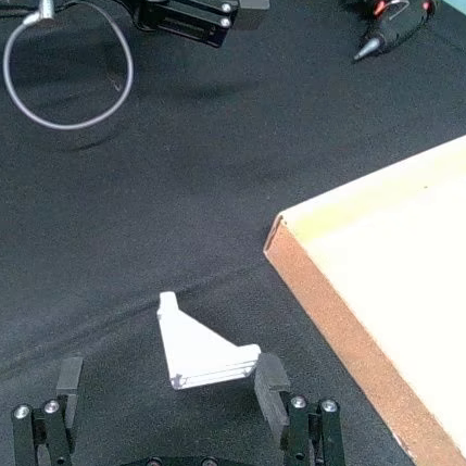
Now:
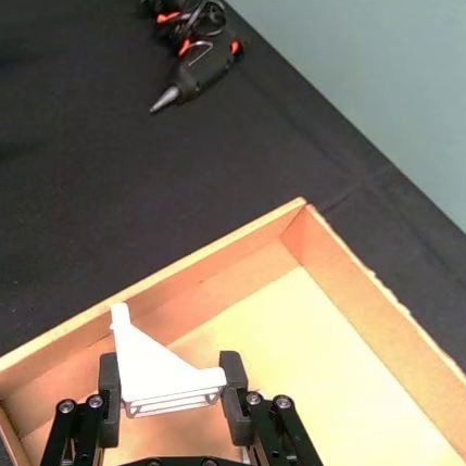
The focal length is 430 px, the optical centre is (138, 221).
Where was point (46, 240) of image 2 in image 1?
[282, 151]
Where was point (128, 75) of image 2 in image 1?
[326, 34]
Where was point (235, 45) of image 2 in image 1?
[426, 5]
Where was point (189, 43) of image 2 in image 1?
[384, 4]
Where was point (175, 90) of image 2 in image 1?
[376, 41]
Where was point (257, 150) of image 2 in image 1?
[458, 92]
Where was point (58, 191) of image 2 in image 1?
[284, 117]
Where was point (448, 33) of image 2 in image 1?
out of view
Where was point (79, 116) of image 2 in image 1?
[291, 64]
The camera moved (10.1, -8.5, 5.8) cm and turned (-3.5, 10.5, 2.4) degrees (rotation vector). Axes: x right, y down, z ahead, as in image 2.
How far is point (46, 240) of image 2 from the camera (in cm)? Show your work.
In image 1: (282, 151)
Lens distortion: small
Without the rotation = (282, 151) rotated by (3.5, -10.5, -2.4) degrees = (196, 123)
Shift in x = 196 − 46 = 150 px
Pixels from centre = 196 − 138 = 58 px
Depth = (focal length × move right − pixels from centre × move ahead) / shift = (430 × 10.1 − 58 × 5.8) / 150 = (4343 − 336.4) / 150 = 4006.6 / 150 = 26.7 cm
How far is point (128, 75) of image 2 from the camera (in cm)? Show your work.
In image 1: (326, 34)
Lens distortion: small
Without the rotation = (326, 34) rotated by (3.5, -10.5, -2.4) degrees = (234, 8)
Shift in x = 234 − 128 = 106 px
Pixels from centre = 234 − 138 = 96 px
Depth = (focal length × move right − pixels from centre × move ahead) / shift = (430 × 10.1 − 96 × 5.8) / 106 = (4343 − 556.8) / 106 = 3786.2 / 106 = 35.7 cm
